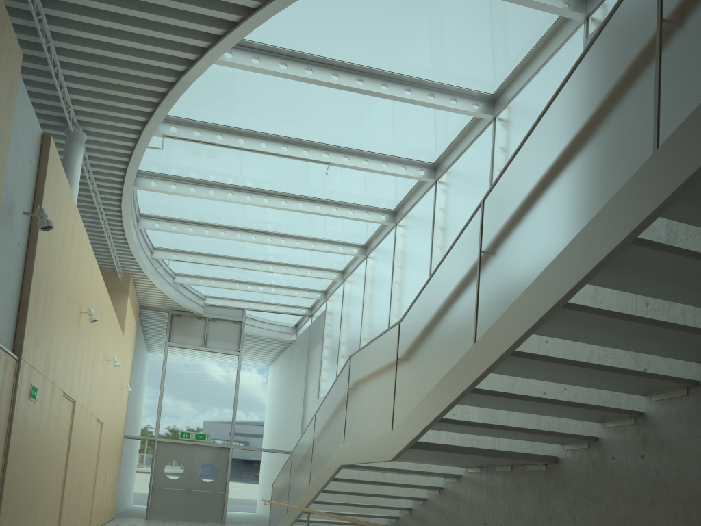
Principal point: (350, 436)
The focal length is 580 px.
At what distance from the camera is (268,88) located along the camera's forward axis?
7076 mm

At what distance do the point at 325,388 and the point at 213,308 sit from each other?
14.3 feet

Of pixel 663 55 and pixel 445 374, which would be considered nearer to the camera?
pixel 663 55

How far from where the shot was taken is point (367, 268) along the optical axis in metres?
12.0

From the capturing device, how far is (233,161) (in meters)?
8.82

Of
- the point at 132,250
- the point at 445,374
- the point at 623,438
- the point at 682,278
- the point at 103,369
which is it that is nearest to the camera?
the point at 682,278

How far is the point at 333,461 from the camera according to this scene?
6819mm

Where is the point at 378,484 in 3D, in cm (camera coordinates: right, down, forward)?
(35, 59, 725)

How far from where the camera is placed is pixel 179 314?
15927 mm

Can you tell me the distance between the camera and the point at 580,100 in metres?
2.95

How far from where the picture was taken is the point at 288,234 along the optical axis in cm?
1159

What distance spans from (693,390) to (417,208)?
665 centimetres

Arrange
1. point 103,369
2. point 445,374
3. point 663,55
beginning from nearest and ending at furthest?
1. point 663,55
2. point 445,374
3. point 103,369

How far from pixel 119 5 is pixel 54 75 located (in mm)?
1157

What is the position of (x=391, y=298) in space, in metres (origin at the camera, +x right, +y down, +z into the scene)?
(0.74, -2.46, 10.33)

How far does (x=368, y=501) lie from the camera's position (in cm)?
1029

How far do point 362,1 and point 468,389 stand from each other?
4.46 m

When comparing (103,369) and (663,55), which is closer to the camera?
(663,55)

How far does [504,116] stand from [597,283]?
4.97 m

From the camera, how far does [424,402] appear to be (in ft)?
14.5

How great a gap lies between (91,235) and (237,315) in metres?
5.93

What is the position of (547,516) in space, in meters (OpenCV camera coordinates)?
(1.81, 0.73, 5.36)

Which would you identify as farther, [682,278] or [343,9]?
[343,9]
